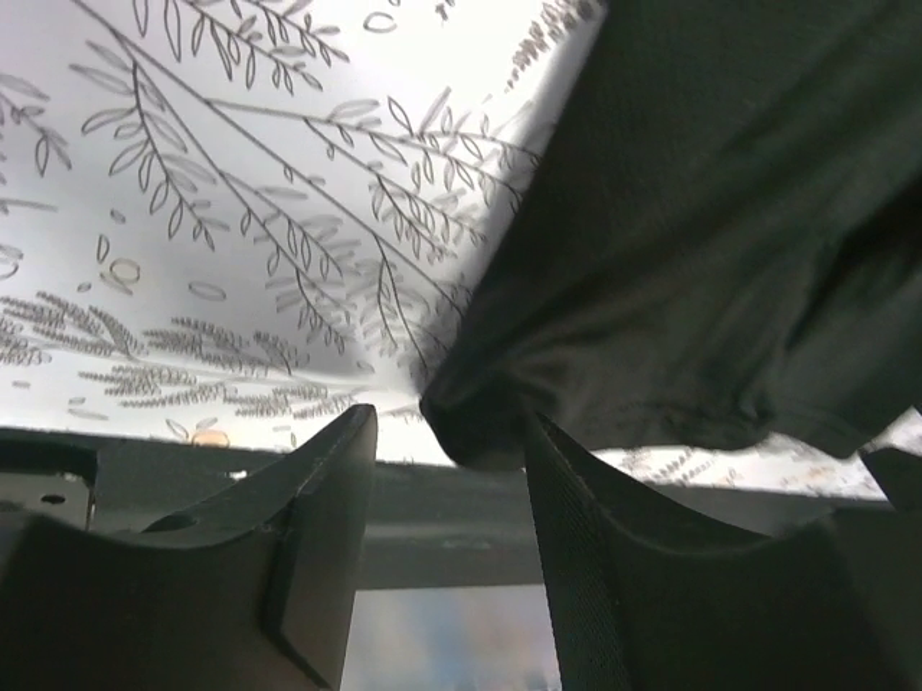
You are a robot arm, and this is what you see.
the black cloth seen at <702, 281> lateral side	right
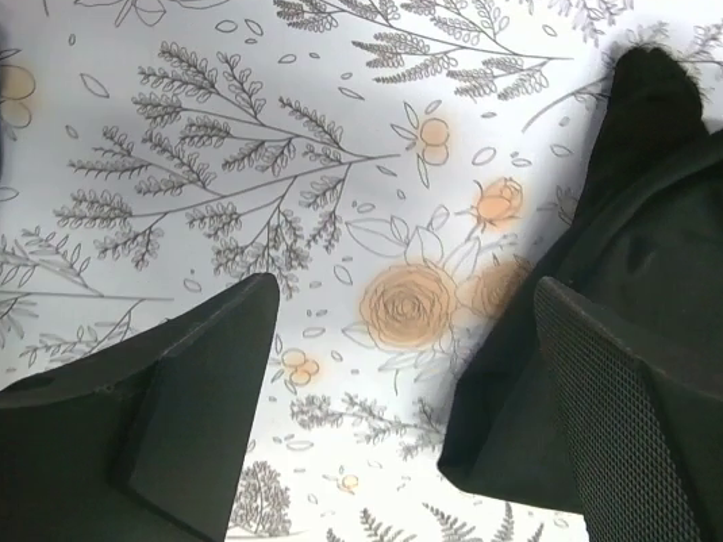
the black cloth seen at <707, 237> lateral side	right
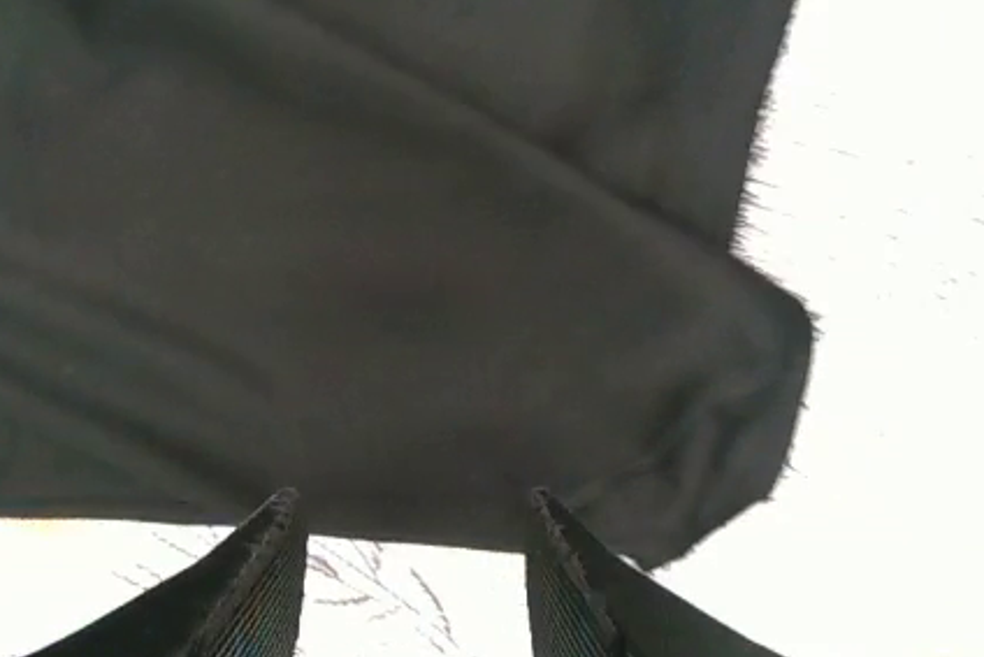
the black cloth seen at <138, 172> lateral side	left
